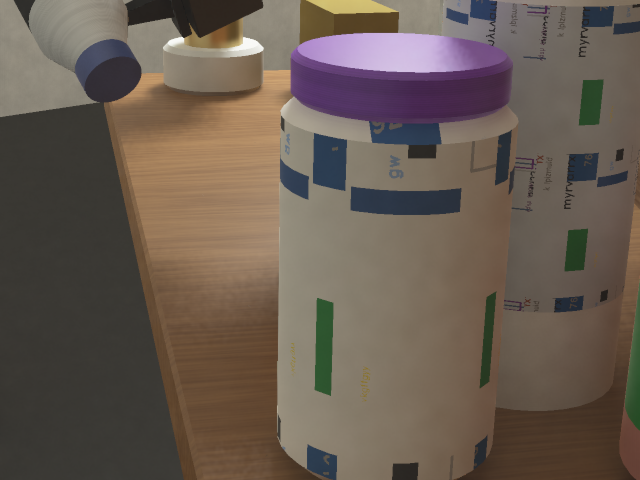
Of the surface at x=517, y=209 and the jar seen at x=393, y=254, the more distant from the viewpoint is the surface at x=517, y=209.
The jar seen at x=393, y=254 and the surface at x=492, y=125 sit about 1.9 inches from each other.
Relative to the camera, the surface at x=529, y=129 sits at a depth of 16.0 inches.
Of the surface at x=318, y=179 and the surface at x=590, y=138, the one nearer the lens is the surface at x=318, y=179.
